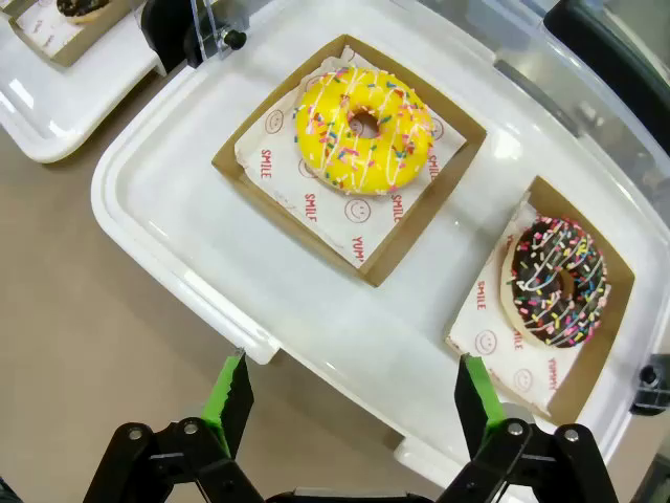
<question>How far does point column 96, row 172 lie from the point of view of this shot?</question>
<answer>0.219 metres.</answer>
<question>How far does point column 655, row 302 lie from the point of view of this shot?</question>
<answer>0.271 metres.</answer>
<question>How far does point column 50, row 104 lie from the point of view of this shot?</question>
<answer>0.241 metres.</answer>
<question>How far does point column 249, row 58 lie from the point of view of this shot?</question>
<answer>0.258 metres.</answer>
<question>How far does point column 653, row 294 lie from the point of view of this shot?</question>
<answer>0.275 metres.</answer>
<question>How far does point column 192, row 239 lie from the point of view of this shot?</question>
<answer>0.238 metres.</answer>
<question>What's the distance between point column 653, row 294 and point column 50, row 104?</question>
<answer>0.580 metres.</answer>
